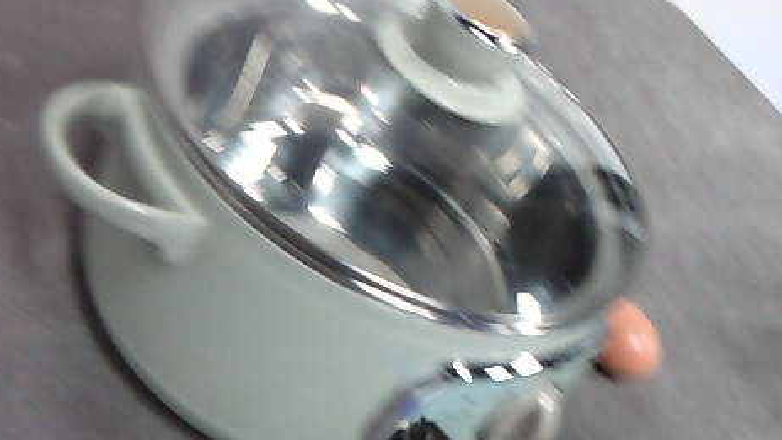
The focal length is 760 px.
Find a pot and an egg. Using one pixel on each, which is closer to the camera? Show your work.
Pot: at (255, 329), depth ≈ 27.5 cm
Egg: at (632, 339), depth ≈ 50.0 cm
Compare the depths: 27.5 < 50.0
Closer to the camera: pot
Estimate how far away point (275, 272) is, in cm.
25.7
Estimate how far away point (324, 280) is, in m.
0.253
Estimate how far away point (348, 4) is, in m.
0.387
